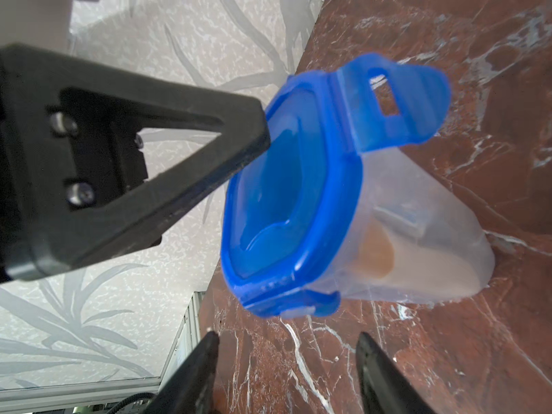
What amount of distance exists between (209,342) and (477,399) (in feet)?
0.520

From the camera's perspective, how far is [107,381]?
0.633m

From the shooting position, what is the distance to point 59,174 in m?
0.074

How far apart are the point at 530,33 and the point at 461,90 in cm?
4.4

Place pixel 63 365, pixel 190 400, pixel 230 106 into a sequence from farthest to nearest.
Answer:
pixel 63 365 > pixel 230 106 > pixel 190 400

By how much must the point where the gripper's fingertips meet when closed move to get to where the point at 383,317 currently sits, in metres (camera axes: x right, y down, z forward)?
(0.084, 0.033, 0.091)

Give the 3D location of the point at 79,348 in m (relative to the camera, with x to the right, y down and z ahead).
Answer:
(-0.467, 0.314, 0.569)

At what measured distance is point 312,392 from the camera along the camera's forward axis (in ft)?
0.743

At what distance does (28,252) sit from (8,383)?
790 millimetres

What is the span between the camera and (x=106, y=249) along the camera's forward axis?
0.076 m

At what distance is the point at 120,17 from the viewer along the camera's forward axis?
37.8 cm

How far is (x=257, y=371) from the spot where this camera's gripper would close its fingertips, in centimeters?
26.3

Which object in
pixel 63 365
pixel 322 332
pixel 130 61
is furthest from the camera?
pixel 63 365

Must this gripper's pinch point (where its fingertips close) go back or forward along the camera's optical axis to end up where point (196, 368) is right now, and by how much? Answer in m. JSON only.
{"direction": "back", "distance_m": 0.026}

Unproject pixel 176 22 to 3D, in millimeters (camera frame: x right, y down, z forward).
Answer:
(-169, -294, 405)

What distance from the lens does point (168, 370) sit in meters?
0.628

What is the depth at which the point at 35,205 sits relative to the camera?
70 millimetres

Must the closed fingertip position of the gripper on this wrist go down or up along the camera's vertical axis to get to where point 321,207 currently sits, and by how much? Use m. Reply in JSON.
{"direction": "up", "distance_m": 0.051}

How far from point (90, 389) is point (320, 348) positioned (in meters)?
0.706

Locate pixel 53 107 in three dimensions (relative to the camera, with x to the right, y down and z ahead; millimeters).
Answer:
(-68, -29, 74)

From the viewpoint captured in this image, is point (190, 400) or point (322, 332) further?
point (322, 332)

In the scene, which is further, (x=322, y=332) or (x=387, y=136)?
(x=322, y=332)

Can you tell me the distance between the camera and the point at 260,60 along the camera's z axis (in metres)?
0.473

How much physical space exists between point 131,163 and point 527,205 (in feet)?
0.698

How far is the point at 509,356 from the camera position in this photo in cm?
12.2

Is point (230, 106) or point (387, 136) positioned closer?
point (387, 136)

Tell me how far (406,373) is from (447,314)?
0.050 meters
